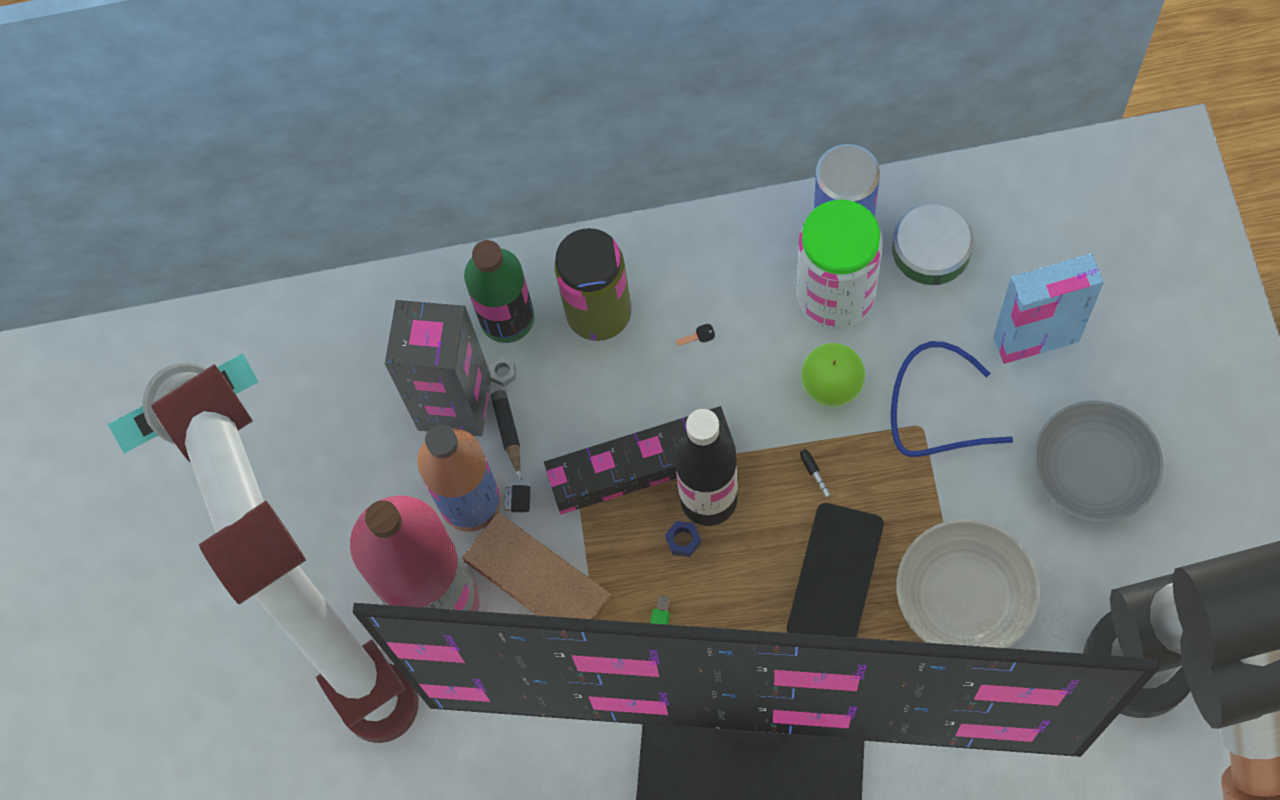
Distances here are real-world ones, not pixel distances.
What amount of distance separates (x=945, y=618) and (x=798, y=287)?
0.377m

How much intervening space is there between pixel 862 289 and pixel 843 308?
3.9cm

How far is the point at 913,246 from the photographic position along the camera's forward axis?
6.786ft

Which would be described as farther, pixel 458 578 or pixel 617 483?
pixel 617 483

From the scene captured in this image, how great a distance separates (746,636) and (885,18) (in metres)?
0.954

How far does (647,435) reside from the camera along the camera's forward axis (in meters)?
2.006

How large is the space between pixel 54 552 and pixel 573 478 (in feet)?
1.818

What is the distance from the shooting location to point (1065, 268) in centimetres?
191.6

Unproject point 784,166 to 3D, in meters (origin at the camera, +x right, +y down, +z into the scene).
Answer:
(0.183, -0.296, 2.471)

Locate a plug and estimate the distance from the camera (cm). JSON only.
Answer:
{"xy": [517, 498], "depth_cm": 202.5}

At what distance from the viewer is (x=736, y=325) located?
2.087 m

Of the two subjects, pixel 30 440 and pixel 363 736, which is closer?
pixel 363 736

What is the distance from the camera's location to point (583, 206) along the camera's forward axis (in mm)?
2474

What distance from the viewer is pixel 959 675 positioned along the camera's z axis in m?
1.512

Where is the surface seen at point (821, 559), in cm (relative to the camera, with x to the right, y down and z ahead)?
(18.5, 16.2, 198.3)

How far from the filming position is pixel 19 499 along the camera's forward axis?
206.6 cm

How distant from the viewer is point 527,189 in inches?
94.62
